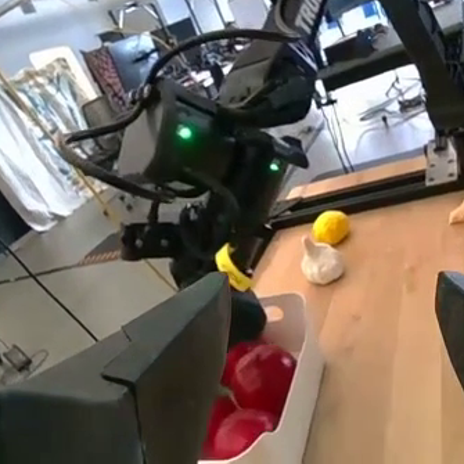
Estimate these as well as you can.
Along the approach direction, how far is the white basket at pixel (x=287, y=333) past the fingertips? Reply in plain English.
Roughly 32.5 centimetres ahead of the tips.

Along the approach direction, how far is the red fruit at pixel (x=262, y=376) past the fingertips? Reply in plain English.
Roughly 24.4 centimetres ahead of the tips.

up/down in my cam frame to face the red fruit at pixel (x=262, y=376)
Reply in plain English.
Down in the wrist-cam view.

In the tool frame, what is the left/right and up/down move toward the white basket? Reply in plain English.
Move 2.4 centimetres left and 23.1 centimetres down.

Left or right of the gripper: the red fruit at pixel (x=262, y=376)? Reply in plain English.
Pretty sure it's left.

